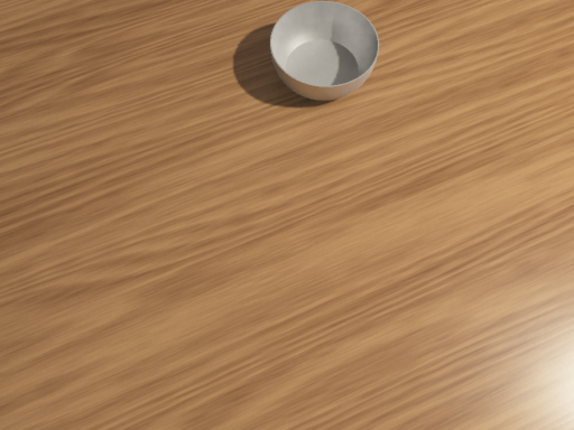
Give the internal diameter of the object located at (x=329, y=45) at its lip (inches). 4 inches
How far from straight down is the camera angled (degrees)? 23 degrees
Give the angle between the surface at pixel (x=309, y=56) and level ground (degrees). 0 degrees
